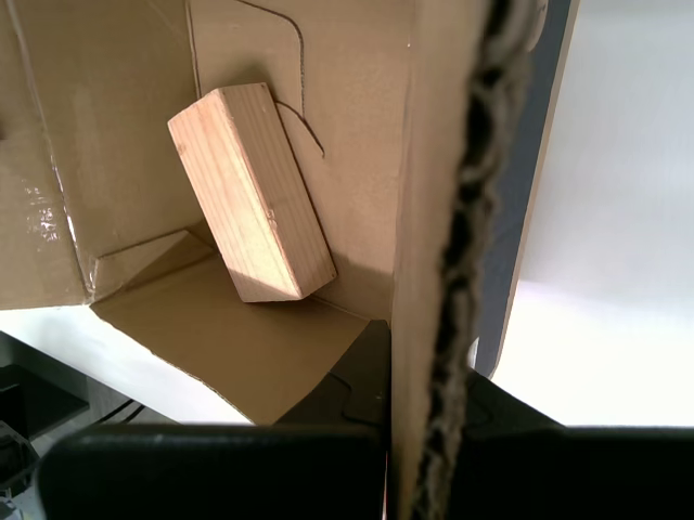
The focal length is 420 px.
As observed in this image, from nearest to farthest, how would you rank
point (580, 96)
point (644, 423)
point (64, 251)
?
point (580, 96) < point (644, 423) < point (64, 251)

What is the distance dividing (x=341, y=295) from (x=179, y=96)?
176 mm

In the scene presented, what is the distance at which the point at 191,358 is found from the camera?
0.233 metres

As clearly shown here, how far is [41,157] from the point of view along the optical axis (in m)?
0.230

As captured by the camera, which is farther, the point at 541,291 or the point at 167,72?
the point at 167,72

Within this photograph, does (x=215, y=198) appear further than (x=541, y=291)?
Yes

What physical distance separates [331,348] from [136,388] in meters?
0.404

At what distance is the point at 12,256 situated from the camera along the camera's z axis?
239 millimetres

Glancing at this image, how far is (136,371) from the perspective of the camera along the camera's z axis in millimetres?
513

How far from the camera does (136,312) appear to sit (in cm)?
27.0

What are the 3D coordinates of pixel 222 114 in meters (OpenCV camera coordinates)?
(-0.074, -0.078, 0.230)

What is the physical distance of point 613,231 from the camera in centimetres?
18.8

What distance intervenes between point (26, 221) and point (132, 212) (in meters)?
0.058

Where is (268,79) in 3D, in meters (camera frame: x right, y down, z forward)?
(-0.055, -0.109, 0.257)

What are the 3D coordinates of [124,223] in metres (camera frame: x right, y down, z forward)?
(-0.154, -0.022, 0.277)

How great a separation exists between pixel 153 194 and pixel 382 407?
10.90 inches

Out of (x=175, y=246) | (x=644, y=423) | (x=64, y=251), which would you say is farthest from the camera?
(x=175, y=246)

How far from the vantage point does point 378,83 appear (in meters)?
0.219

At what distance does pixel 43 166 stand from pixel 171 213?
8.5 cm

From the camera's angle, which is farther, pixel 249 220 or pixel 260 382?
pixel 249 220

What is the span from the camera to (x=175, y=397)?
49.0 cm

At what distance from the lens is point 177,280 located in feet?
1.017

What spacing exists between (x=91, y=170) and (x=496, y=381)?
0.273 metres
